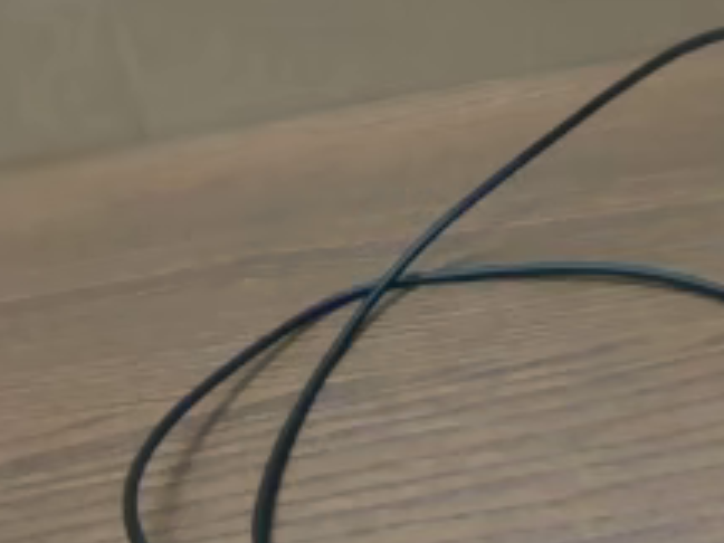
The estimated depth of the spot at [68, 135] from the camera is 66 centimeters.
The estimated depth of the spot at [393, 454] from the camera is 38 centimeters.
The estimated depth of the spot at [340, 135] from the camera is 61 centimeters.
